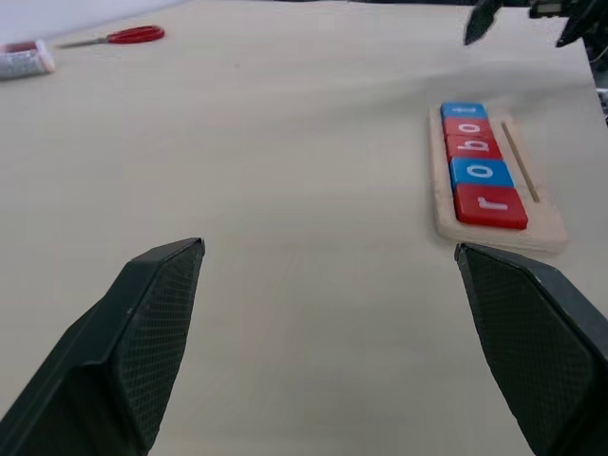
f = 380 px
> Less than 20 cm from the camera: is that where the spot at pixel (100, 306) is?
yep
> Is the spot at pixel (502, 256) more than 3.6 cm from where the picture was taken?
yep
> If you measured from the camera, would the spot at pixel (486, 290) or the spot at pixel (601, 124) be closer?
the spot at pixel (486, 290)
> Camera-wise, the spot at pixel (527, 202) or the spot at pixel (393, 127), which is closer?
the spot at pixel (527, 202)
> Distance of the spot at pixel (601, 124) relative to the spot at pixel (527, 202)?
15.0 cm
> What depth would a depth sensor at the camera report for the spot at pixel (525, 391)?
7.1 cm
> How much is the distance from the spot at pixel (502, 256) to the spot at pixel (486, 290)?
1.0 cm
